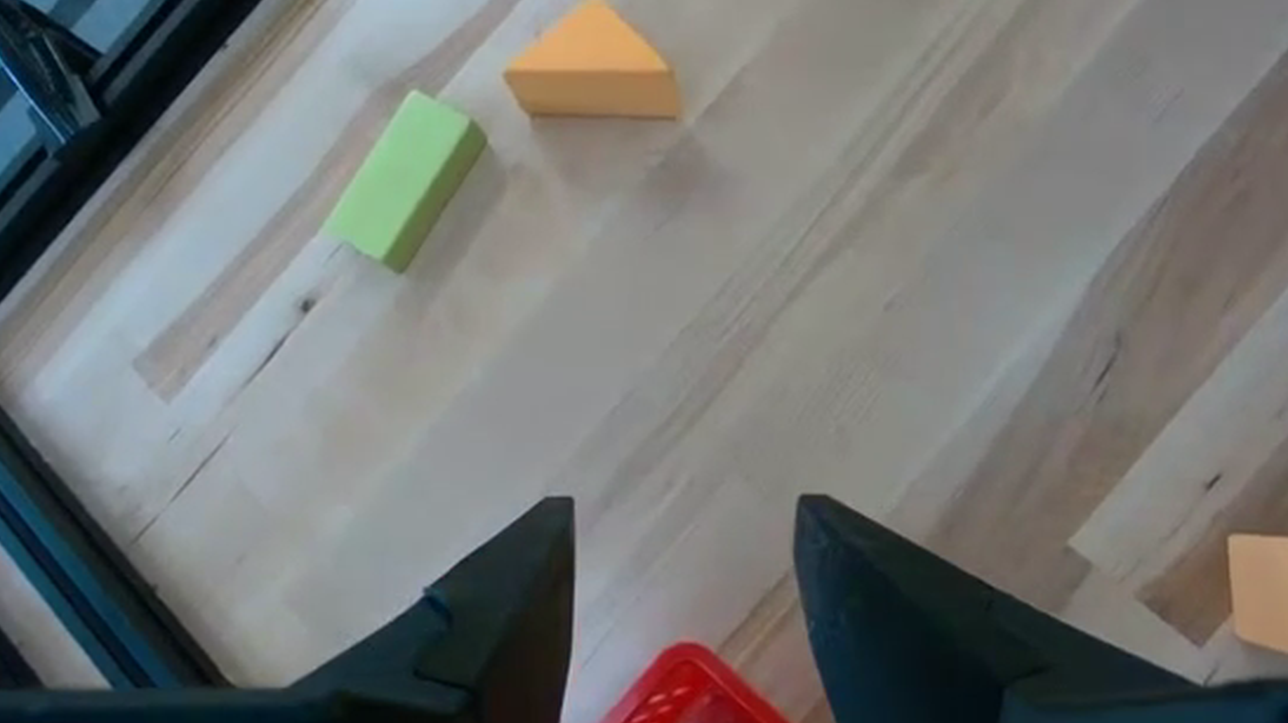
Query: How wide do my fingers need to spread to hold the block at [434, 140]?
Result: 35 mm
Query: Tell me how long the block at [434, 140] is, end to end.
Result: 62 mm
